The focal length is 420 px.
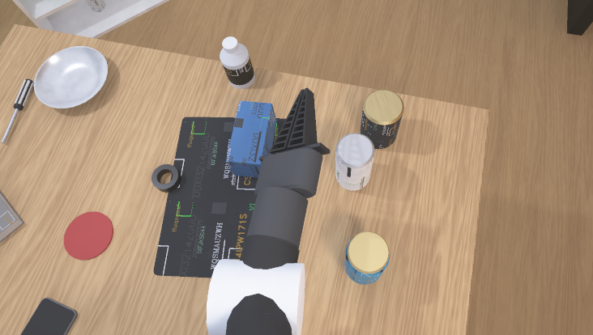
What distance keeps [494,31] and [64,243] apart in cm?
183.1

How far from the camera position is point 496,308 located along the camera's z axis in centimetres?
141.2

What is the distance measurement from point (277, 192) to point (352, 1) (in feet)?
5.46

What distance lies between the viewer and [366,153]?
70.9 centimetres

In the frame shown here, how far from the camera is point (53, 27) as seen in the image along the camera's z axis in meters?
2.05

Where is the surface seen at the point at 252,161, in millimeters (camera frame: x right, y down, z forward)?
(-80, -11, 777)

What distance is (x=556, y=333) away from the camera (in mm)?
1365

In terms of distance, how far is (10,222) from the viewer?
828 mm

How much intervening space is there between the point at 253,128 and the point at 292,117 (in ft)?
0.58

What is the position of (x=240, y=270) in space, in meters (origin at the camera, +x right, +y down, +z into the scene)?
(-0.067, 0.123, 0.508)

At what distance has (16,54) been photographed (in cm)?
101.7

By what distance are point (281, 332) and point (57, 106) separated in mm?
746

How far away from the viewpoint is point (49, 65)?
3.168ft

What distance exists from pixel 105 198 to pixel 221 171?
0.769 feet

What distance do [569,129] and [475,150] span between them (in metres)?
1.10

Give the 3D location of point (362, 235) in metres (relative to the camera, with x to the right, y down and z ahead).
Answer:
(0.103, 0.107, 0.656)

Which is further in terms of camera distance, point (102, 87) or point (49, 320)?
point (102, 87)

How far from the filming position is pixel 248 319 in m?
0.45

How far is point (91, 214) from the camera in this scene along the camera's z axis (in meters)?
0.84
